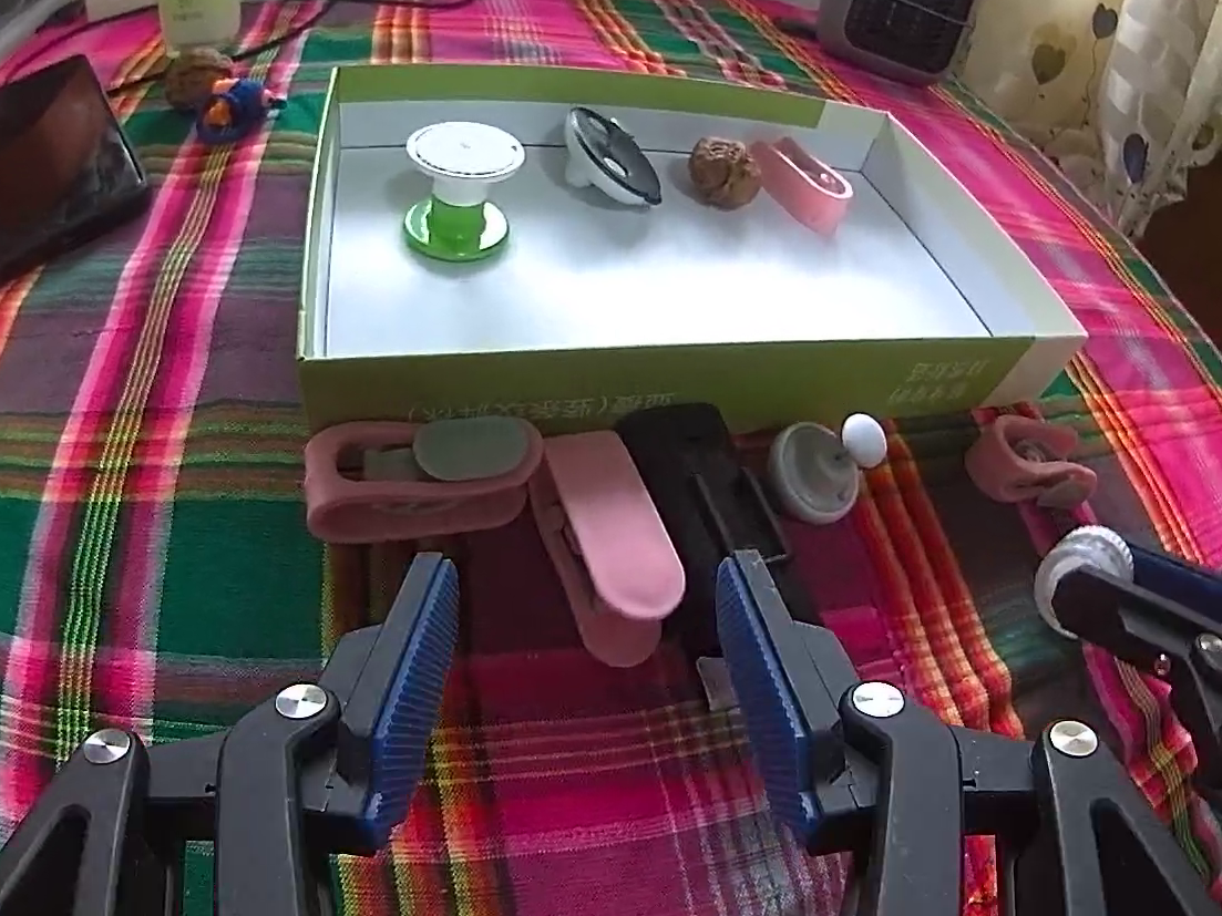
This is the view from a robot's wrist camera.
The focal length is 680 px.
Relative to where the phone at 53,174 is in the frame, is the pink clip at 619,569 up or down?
down
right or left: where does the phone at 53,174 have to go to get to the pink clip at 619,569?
right
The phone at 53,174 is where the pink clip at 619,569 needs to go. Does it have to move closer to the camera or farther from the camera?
farther
